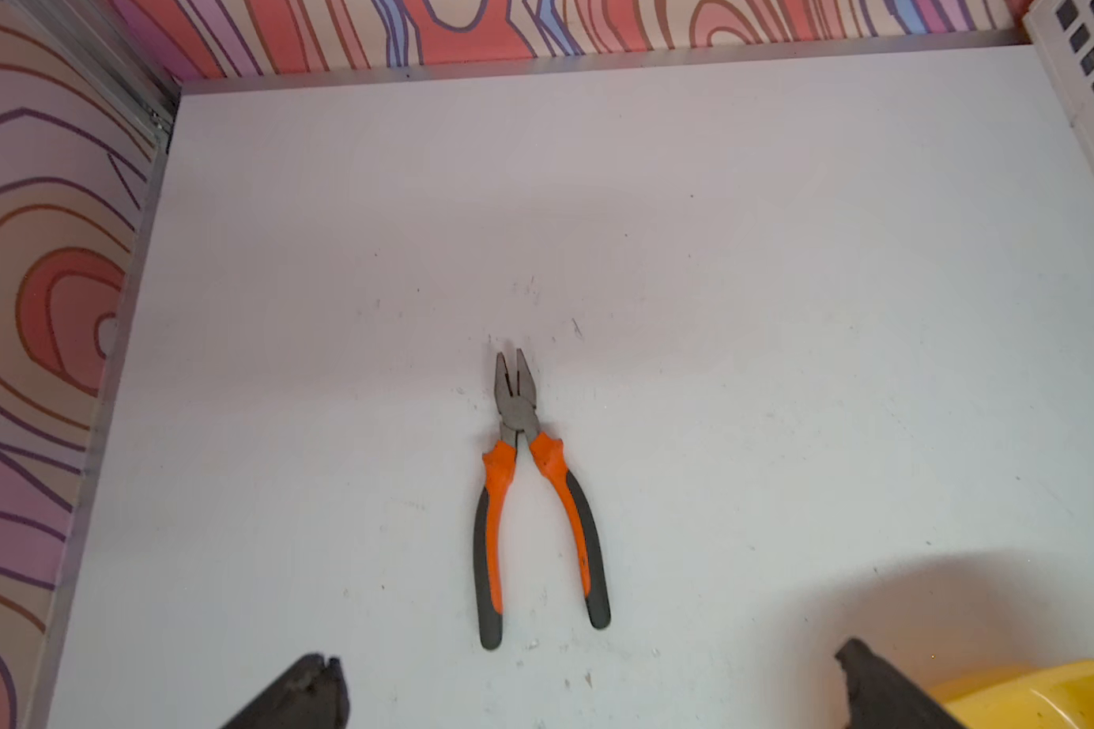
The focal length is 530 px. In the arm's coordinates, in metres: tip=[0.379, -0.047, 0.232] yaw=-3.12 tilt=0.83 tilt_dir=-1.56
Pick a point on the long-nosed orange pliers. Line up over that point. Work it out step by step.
Long-nosed orange pliers: pixel (515, 395)
Going straight down, the gripper lands at: (577, 626)
Gap right in the picture ≈ -0.040 m
Gap up in the picture ≈ 0.128 m
Picture right, in the arm's axes = (cos(yaw), sin(yaw)) = (cos(-3.12), sin(-3.12)) = (-1.000, -0.022)
Picture up, in the arm's axes = (-sin(yaw), cos(yaw)) = (0.022, -1.000)
Move = gap right * picture right + gap up * picture up = -0.040 * (-1.000, -0.022) + 0.128 * (0.022, -1.000) = (0.043, -0.127) m
Goal = tip + move = (0.379, -0.047) + (0.043, -0.127) = (0.422, -0.174) m
Length of the move = sqrt(0.043^2 + (-0.127)^2) = 0.134 m
Lined up before moving (within 0.02 m)? 0.134 >= 0.02, so no
